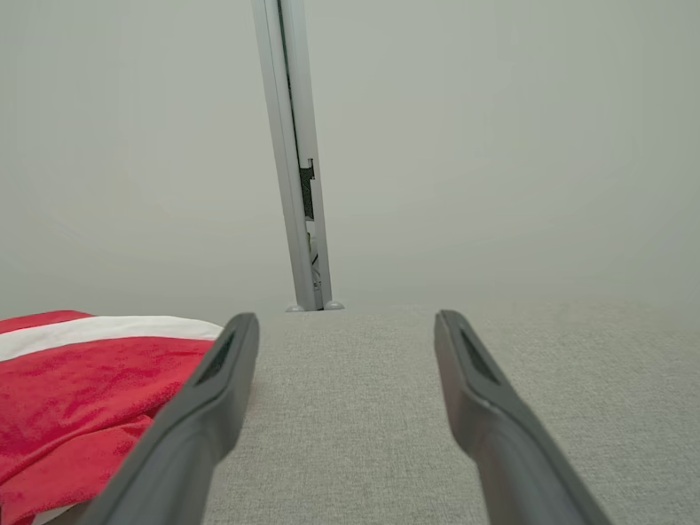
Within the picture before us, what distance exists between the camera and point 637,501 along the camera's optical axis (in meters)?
0.240

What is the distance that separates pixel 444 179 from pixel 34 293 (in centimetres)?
73.5

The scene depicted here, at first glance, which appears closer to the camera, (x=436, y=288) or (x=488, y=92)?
(x=488, y=92)

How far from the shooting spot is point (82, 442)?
0.219 metres

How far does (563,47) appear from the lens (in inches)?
24.42

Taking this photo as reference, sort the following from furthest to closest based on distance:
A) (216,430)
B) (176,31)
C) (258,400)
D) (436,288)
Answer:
(436,288) → (176,31) → (258,400) → (216,430)

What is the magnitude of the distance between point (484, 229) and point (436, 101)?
0.221 metres

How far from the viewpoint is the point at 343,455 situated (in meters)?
0.280

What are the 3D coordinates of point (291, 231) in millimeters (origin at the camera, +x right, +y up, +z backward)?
(-98, 53, -726)

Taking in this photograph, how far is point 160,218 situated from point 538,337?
1.936 ft

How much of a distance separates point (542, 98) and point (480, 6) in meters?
0.161

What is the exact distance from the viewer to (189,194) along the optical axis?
69.8 cm

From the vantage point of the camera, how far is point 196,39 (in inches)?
24.23

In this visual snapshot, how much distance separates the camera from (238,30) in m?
0.613

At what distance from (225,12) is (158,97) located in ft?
0.527

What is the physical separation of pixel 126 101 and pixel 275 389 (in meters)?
0.535

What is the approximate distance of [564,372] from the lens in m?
0.353

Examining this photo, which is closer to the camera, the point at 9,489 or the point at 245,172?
the point at 9,489

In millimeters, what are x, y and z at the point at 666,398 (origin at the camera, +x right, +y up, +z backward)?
(227, -98, -318)

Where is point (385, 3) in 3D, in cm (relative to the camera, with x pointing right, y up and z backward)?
(5.0, 36.4, -60.3)

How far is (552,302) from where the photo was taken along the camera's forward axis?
0.473 metres

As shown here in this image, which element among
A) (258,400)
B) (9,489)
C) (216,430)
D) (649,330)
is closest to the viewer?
(216,430)

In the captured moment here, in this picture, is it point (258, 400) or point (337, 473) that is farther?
point (258, 400)
